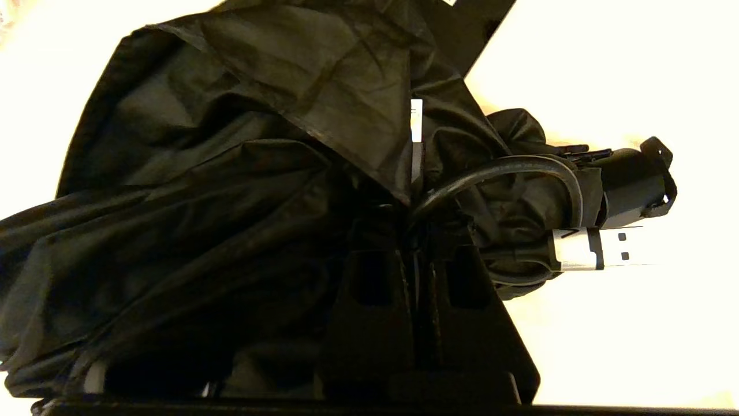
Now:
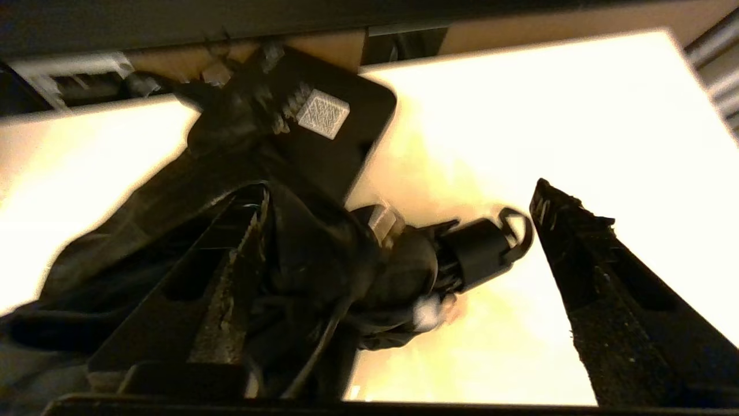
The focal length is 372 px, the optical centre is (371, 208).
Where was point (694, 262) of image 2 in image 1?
out of view
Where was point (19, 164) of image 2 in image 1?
out of view
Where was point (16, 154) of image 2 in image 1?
out of view
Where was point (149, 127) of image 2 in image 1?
out of view
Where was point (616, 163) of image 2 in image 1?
out of view
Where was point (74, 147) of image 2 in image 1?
out of view
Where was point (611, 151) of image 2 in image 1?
out of view
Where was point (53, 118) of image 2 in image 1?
out of view
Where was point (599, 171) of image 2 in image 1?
out of view
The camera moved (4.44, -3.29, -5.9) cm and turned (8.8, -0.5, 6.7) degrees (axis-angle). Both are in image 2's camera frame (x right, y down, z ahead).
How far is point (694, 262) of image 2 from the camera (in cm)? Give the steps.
In image 1: out of view, so can't triangulate
Estimated depth ≈ 25.6 cm
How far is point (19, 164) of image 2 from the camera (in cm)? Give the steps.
In image 1: out of view, so can't triangulate
Estimated depth ≈ 20.9 cm
